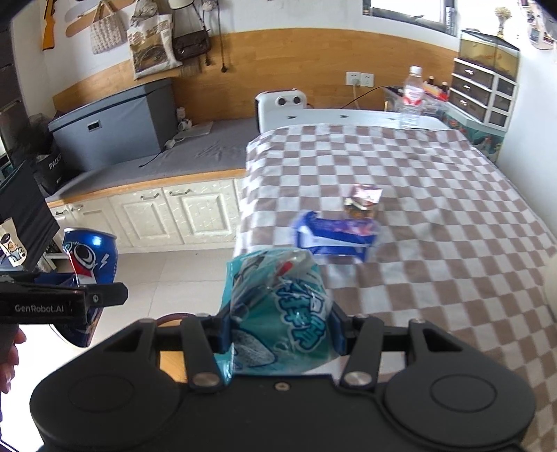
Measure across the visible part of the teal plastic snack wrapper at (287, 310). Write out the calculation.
True span ≈ 4.6 cm
Endpoints: (230, 315), (331, 307)
Apparent span = √((331 − 230)² + (315 − 307)²) = 101 px
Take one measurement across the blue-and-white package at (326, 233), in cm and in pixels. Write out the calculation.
True span ≈ 11.1 cm
Endpoints: (293, 229), (375, 241)
Apparent span = √((375 − 293)² + (241 − 229)²) = 83 px
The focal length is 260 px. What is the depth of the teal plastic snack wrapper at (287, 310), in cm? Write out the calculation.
Distance from the camera = focal length × true span / apparent span = 260 × 4.6 / 101 = 11.8 cm
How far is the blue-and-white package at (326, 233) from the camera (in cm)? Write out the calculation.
Distance from the camera = focal length × true span / apparent span = 260 × 11.1 / 83 = 34.8 cm
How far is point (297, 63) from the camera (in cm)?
118.6
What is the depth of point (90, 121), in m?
0.958
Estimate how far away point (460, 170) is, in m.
0.536
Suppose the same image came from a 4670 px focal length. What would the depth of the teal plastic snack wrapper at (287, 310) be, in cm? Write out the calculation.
Distance from the camera = focal length × true span / apparent span = 4670 × 4.6 / 101 = 212.7 cm
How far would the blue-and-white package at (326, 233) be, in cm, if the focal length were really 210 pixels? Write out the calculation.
Distance from the camera = focal length × true span / apparent span = 210 × 11.1 / 83 = 28.1 cm
